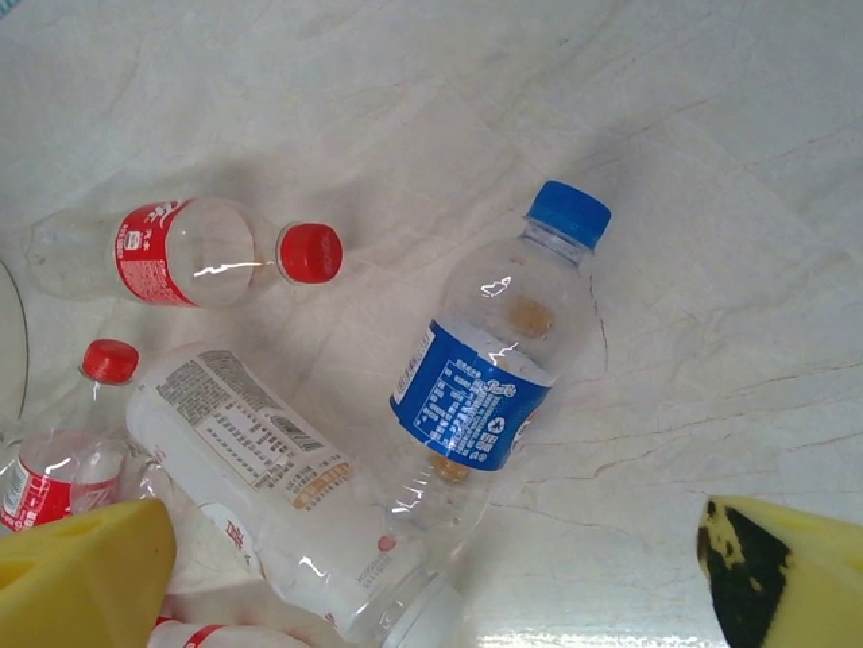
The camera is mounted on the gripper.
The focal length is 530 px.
Which direction should a lid resting on the white-label bottle @ (255, 446) be shifted in the image to cover the blue bottle @ (492, 365) instead, right or left?
[A] left
[B] right
B
In an unaltered print of this photo, which half, left or right, should you tell a friend to check for the white-label bottle @ (255, 446)?
[A] left
[B] right
A
